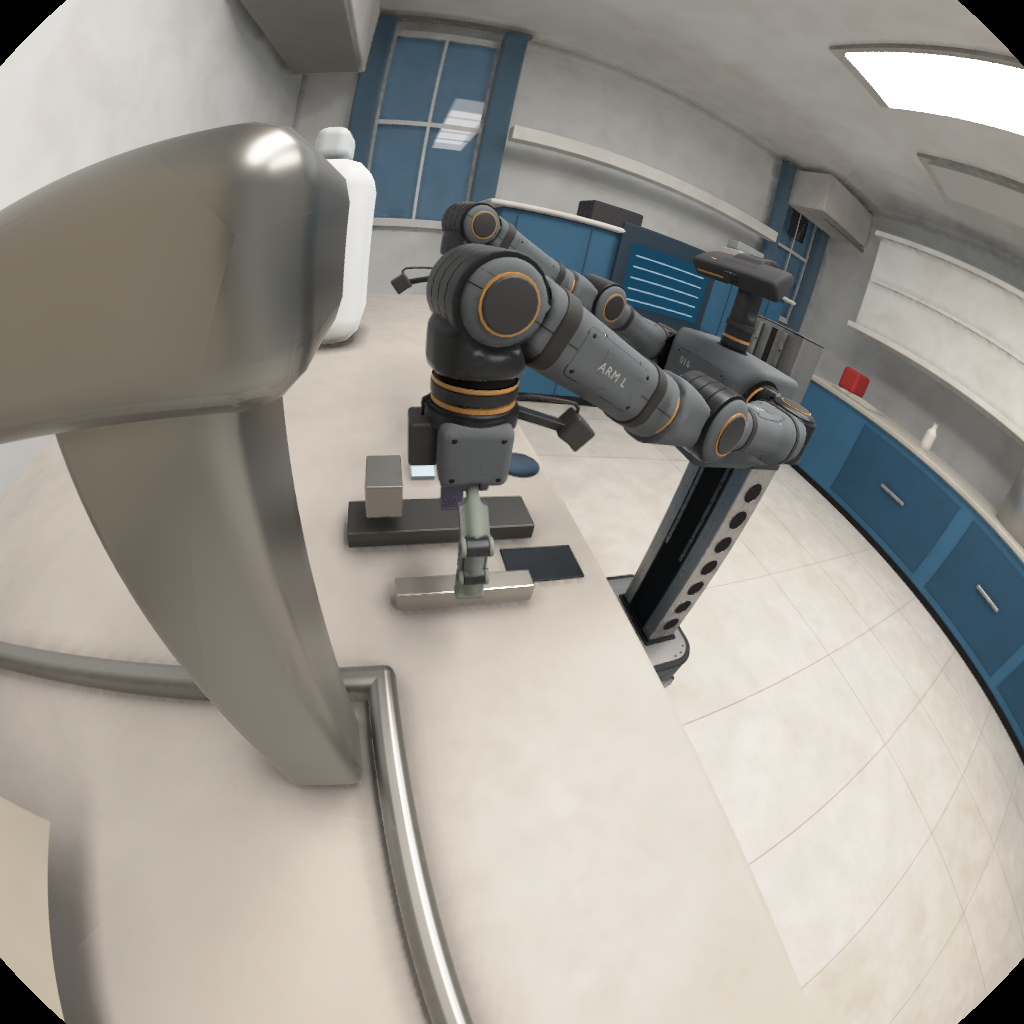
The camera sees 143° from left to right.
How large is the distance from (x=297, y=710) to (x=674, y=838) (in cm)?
30.0

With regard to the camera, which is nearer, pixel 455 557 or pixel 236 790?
pixel 236 790

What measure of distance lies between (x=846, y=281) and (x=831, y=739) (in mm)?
5159

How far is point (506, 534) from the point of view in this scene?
1.598 ft

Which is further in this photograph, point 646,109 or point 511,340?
point 646,109

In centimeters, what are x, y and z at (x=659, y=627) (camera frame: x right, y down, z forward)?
(46.2, 36.2, 119.1)

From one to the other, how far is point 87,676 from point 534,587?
1.572 feet

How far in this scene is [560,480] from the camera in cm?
239.0

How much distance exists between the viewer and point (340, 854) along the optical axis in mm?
198

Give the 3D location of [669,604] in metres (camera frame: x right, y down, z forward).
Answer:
(0.467, 0.274, 1.132)

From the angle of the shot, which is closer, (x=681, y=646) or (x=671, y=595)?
(x=671, y=595)

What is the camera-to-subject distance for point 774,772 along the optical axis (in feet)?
3.593

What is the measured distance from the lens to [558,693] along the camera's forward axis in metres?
0.342

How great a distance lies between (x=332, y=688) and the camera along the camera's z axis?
0.186 meters

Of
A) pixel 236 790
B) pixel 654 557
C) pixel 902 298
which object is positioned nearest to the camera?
pixel 236 790

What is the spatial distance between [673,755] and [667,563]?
0.901m

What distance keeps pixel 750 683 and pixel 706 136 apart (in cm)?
466.4

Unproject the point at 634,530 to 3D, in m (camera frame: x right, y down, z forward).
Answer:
(0.658, 0.099, 2.130)

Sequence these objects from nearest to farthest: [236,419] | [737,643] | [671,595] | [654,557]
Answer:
[236,419], [671,595], [654,557], [737,643]

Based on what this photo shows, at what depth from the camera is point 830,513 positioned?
9.327ft

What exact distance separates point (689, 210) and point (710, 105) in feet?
4.016

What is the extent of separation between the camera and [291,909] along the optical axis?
152mm

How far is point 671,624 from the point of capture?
1204 mm
